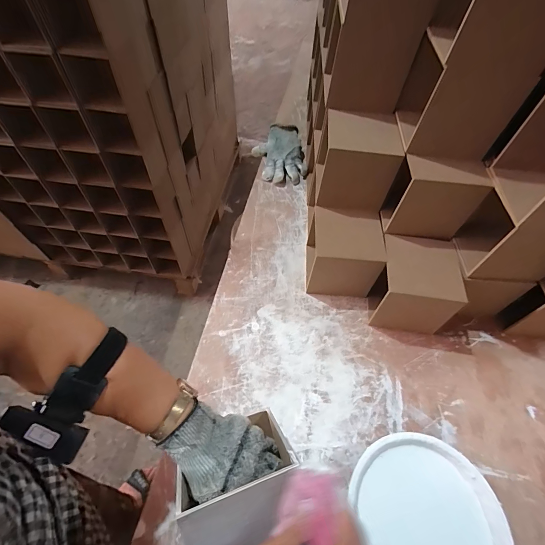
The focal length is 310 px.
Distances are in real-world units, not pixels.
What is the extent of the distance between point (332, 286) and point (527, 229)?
27.2 centimetres

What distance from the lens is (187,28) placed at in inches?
35.21

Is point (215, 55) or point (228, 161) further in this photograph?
point (228, 161)

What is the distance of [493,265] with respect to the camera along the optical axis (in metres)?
0.435

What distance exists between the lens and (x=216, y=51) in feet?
3.938

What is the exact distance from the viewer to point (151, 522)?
1.218 feet

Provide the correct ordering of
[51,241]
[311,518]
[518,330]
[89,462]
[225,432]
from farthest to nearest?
[51,241] → [89,462] → [518,330] → [225,432] → [311,518]

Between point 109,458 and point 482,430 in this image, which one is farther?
point 109,458

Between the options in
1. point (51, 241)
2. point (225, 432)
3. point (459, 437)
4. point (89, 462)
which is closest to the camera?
point (225, 432)

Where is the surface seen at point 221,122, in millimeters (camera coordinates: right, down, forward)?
(-230, -674, 1409)

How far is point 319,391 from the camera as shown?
18.32 inches

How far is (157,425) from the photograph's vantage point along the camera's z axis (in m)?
0.301

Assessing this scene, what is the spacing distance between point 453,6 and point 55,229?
1.242m

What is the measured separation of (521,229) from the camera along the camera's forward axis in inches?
14.85

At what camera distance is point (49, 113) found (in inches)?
28.95

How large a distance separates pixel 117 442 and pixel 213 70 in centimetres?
140.2

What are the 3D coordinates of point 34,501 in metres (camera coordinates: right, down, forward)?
(-0.237, 0.229, 0.312)

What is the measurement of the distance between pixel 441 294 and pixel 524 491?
0.897 feet

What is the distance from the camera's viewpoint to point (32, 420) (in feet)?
0.889

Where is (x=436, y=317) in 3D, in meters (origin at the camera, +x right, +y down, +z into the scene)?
(0.254, 0.069, 0.484)

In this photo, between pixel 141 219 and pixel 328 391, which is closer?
pixel 328 391

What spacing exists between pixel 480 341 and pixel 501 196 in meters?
0.248

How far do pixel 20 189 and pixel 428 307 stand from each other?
3.822 ft
